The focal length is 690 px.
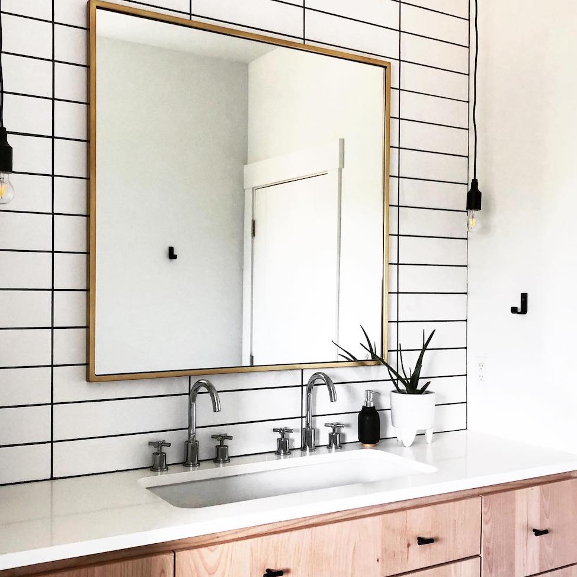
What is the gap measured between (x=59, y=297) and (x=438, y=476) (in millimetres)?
1073

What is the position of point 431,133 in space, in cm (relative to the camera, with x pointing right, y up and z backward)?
(49, 53, -236)

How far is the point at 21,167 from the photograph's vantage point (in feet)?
5.62

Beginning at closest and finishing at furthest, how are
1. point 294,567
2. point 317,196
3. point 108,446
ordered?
point 294,567
point 108,446
point 317,196

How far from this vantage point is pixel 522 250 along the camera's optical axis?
88.3 inches

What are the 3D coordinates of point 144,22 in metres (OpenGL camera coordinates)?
(-0.38, 0.71, -1.85)

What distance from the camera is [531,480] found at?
190cm

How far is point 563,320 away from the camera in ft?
6.91

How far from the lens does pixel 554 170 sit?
2.13 m

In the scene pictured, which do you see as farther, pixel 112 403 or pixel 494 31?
pixel 494 31

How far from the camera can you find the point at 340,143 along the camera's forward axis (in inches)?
85.4

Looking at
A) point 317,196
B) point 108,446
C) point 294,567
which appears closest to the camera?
point 294,567

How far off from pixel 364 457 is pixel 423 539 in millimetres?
415

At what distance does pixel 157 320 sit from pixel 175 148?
472 mm

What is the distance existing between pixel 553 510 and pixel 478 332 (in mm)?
671

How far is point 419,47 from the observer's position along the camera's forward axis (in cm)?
233

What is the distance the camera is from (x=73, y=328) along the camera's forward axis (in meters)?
1.77

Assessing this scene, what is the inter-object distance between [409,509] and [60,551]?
819mm

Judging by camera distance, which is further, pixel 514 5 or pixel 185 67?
pixel 514 5

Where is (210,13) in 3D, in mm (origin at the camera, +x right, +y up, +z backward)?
(-220, 776, -1950)

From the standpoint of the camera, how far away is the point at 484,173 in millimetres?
2387

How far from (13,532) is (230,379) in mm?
771

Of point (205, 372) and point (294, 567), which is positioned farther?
point (205, 372)
